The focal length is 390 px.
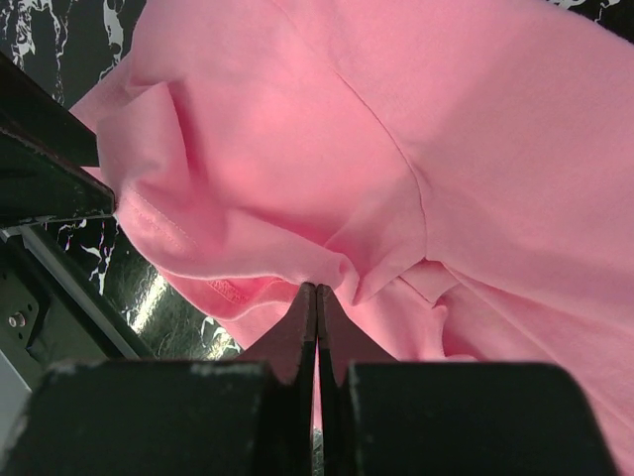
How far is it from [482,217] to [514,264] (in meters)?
0.022

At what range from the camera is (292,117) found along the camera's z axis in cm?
18.9

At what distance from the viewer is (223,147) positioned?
0.208 metres

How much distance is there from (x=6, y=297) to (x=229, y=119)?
30.0 cm

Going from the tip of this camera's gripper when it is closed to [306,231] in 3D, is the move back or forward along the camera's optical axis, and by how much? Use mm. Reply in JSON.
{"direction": "forward", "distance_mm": 45}

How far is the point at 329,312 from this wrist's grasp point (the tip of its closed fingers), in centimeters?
3.8

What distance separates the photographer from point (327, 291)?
136 mm

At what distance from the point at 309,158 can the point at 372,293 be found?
0.071m

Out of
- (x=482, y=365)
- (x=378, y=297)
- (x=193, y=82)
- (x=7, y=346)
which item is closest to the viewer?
(x=482, y=365)

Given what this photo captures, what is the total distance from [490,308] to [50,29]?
1.091 ft

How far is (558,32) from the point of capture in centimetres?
13.6

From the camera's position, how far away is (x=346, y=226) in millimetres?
181

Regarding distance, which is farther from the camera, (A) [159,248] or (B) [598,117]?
(A) [159,248]

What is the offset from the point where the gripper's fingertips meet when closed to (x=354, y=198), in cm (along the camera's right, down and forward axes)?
(1.7, -4.0, 3.2)

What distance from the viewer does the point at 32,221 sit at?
170 millimetres

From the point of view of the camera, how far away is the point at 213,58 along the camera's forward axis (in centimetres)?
20.0

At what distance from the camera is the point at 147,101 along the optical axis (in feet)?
0.634

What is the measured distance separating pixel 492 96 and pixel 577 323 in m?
0.095

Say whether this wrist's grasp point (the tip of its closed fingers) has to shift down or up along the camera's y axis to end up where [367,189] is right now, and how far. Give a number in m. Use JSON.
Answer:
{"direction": "up", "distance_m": 0.043}

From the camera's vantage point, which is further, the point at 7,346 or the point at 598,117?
the point at 7,346

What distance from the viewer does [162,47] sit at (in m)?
0.206

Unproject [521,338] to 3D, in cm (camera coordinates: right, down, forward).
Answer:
(8.7, 4.2, 16.8)

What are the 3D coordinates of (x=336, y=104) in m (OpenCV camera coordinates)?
(0.007, -0.063, 0.177)

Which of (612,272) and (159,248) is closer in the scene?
(612,272)

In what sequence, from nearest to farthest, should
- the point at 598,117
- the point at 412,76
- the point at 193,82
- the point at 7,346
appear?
the point at 598,117
the point at 412,76
the point at 193,82
the point at 7,346

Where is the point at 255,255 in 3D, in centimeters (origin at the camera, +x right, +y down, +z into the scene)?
(-3.0, 0.6, 17.8)

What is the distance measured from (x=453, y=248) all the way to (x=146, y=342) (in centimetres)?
23.8
